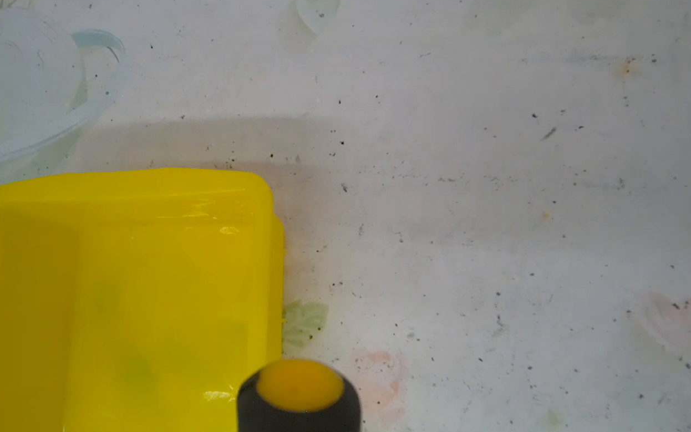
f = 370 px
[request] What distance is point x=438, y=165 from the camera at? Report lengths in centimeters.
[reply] ~25.7 cm.
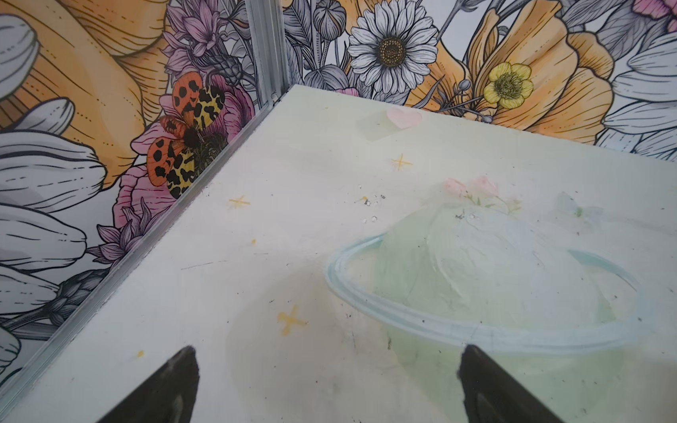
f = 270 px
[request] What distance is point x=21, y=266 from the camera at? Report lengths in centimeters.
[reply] ~20.6 cm.
